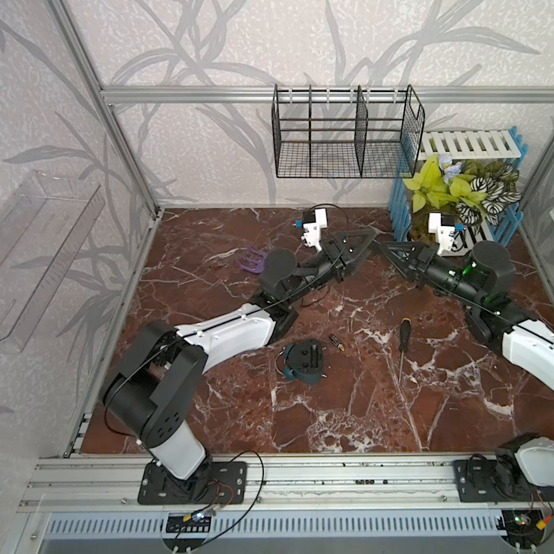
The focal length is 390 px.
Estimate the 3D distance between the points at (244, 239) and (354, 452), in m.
0.639
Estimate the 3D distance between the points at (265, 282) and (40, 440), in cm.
60.7
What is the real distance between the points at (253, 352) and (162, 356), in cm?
43.2
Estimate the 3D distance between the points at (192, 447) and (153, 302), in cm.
49.8
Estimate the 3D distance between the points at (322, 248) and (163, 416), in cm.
36.6
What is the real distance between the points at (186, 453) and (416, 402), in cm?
49.3
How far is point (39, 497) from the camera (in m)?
0.737
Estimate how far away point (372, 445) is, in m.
0.797
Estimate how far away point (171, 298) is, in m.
1.017
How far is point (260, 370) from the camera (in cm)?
89.7
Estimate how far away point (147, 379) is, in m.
0.487
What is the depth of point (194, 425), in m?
0.827
